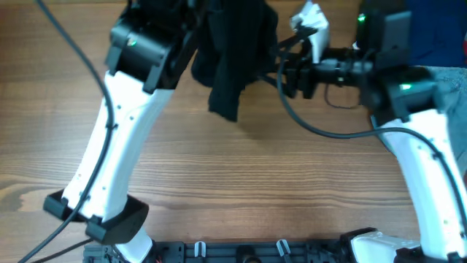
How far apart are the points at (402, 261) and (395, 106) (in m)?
0.214
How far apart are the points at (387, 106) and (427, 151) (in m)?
0.072
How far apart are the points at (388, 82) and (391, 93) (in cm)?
1.5
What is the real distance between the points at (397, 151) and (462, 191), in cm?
8.5
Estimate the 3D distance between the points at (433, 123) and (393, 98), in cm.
5.6
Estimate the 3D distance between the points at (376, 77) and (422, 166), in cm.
12.6
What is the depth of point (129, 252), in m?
0.598
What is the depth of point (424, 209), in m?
0.416
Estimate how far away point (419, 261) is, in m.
0.414
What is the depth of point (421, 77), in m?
0.431
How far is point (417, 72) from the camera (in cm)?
43.5
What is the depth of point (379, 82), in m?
0.432
